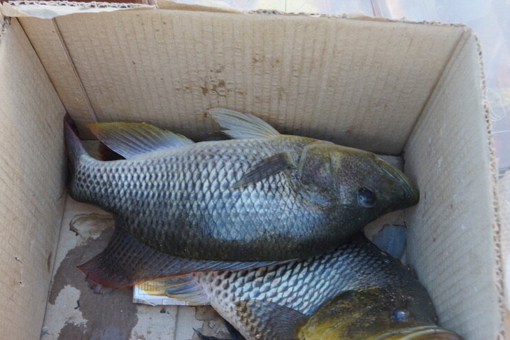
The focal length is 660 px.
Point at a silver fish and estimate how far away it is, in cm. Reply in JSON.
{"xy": [227, 196], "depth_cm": 58.7}
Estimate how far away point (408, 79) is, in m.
0.620
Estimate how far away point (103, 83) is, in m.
0.666
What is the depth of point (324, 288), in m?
0.602
